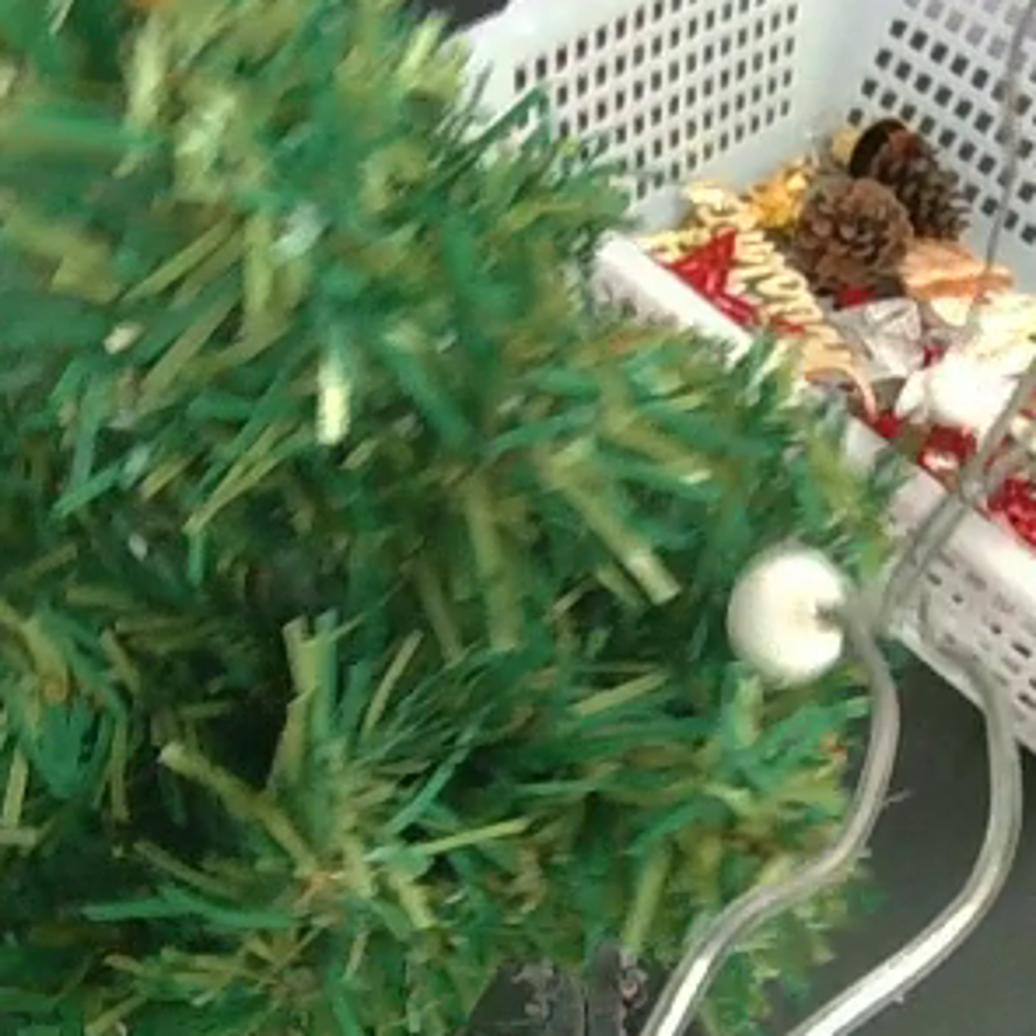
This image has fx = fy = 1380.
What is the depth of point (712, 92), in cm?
55.4
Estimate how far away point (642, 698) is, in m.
0.17
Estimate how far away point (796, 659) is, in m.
0.16
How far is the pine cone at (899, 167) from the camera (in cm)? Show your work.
Physical size ≈ 5.9 cm
Edges: (863, 133), (965, 229)
Size in pixels = √((965 - 863)² + (229 - 133)²) = 140 px
Depth = focal length · physical size / size in pixels = 1380 · 5.9 / 140 = 58.2 cm
